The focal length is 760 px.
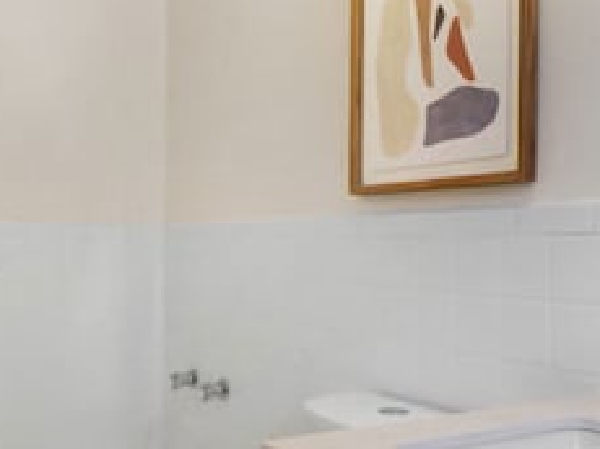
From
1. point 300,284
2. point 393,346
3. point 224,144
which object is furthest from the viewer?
point 224,144

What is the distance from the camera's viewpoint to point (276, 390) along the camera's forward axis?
6.43 ft

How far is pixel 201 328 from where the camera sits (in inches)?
92.7

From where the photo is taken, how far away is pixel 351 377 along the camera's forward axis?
5.55ft

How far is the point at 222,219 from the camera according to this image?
7.45ft

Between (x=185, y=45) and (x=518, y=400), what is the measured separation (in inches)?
67.1

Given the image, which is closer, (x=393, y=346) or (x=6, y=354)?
(x=393, y=346)

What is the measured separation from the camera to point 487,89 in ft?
4.50

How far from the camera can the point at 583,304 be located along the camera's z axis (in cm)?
118

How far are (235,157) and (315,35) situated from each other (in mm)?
478

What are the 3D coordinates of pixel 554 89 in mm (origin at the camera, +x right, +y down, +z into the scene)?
(423, -220, 1269)

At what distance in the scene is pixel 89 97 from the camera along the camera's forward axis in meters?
2.56

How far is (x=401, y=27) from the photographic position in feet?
5.18

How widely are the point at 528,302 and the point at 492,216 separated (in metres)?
0.17

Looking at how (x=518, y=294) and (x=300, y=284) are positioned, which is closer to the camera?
(x=518, y=294)

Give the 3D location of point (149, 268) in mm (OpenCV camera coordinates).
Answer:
(-519, 160, 2627)

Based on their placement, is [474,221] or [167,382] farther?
[167,382]

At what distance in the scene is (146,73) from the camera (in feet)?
8.71

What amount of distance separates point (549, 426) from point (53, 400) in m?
1.86

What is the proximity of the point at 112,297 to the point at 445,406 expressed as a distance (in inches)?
57.3

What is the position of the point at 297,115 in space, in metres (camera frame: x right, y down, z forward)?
(-0.01, -0.27, 1.94)

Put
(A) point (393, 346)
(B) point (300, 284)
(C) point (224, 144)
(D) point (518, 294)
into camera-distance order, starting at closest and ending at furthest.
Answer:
1. (D) point (518, 294)
2. (A) point (393, 346)
3. (B) point (300, 284)
4. (C) point (224, 144)

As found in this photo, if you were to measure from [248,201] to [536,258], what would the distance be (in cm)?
104
